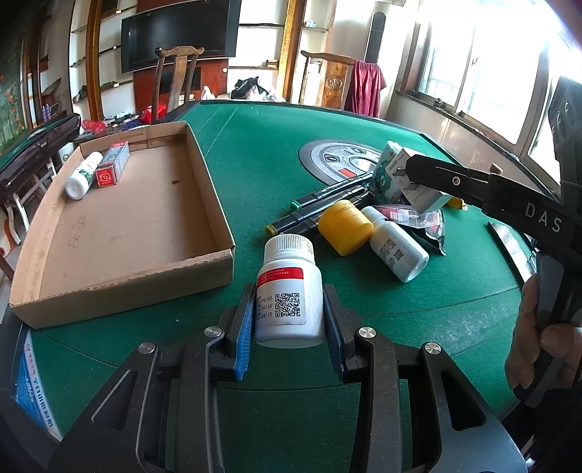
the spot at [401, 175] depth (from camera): 5 in
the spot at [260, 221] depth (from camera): 9 in
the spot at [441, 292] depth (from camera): 7 in
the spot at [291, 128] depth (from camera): 17 in
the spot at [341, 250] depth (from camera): 7 in
